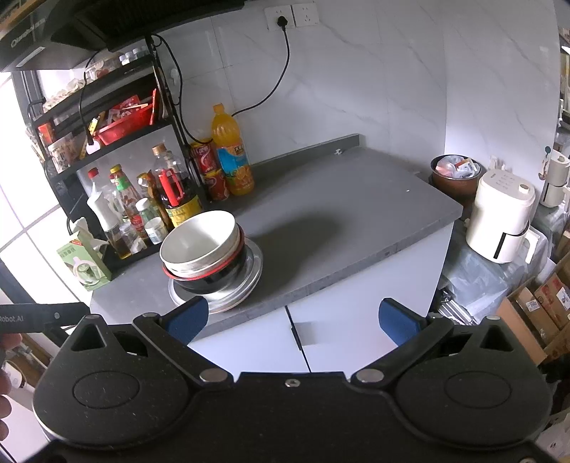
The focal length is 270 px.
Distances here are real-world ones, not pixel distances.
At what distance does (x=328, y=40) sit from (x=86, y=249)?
0.951 metres

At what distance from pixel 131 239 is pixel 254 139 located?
483mm

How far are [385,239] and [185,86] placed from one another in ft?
2.218

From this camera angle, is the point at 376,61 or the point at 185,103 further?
the point at 376,61

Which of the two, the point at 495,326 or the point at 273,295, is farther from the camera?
the point at 273,295

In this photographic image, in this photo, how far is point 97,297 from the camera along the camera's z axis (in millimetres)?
564

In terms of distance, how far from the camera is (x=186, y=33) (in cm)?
54.4

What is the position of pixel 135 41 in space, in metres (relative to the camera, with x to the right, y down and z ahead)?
(-0.409, -0.504, 0.463)

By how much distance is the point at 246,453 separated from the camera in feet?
0.110

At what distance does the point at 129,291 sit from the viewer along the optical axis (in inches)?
22.04

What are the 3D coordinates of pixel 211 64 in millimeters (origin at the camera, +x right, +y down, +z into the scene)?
(-232, -490, 628)

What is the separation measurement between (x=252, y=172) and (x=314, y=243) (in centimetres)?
40.1

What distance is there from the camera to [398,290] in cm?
65.6

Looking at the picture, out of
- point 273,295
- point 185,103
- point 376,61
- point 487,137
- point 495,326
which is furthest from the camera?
point 487,137

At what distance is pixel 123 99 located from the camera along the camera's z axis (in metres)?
0.561

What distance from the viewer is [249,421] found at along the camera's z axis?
0.137 ft

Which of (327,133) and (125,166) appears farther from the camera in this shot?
(327,133)

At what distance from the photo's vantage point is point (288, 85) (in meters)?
0.746

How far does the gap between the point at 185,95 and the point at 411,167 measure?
99.5 cm

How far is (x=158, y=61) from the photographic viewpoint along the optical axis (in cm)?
50.6

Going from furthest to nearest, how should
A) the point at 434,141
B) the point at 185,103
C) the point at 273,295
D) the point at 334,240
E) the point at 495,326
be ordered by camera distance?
the point at 434,141 → the point at 185,103 → the point at 334,240 → the point at 273,295 → the point at 495,326

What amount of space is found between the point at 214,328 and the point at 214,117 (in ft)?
1.951

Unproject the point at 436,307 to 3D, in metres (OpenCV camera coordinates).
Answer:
(0.595, 0.303, 0.941)
